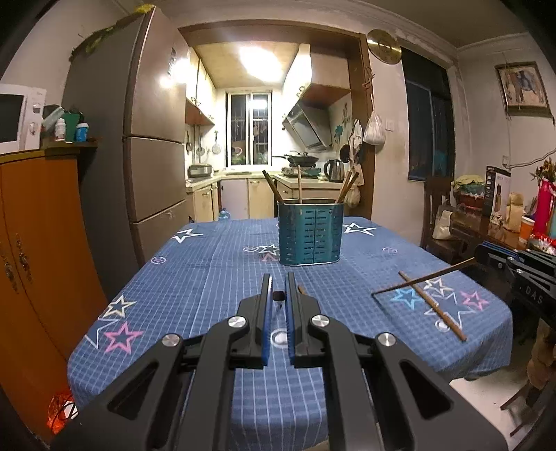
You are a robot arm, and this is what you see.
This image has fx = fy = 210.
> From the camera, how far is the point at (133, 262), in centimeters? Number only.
76.4
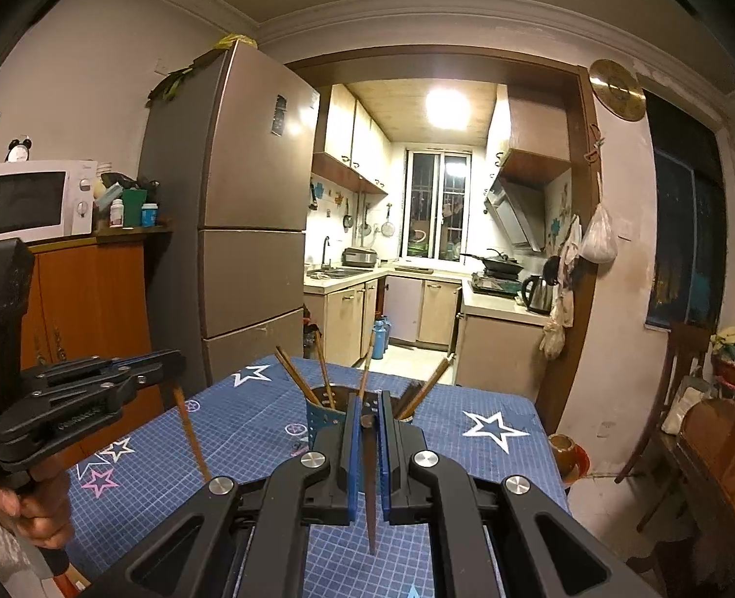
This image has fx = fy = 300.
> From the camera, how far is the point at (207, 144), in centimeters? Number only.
75.8
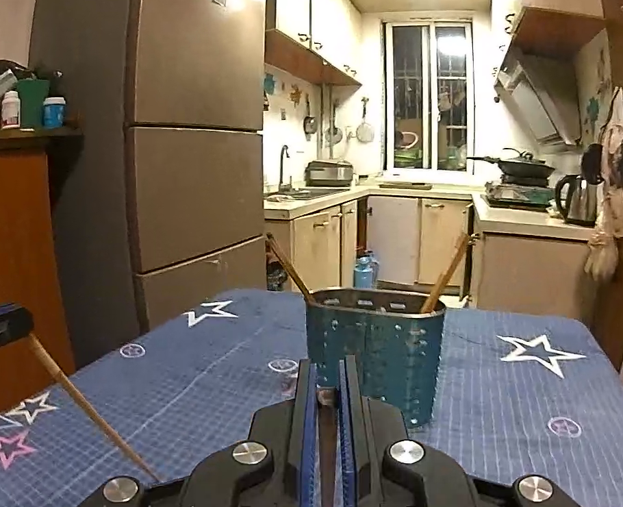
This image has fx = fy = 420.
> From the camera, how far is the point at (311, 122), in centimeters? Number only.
337.2
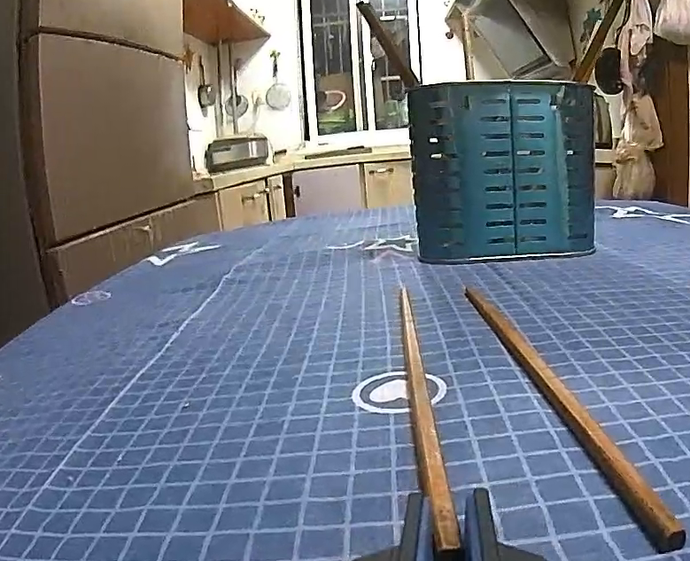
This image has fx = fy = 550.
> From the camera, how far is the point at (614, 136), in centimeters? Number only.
163.9
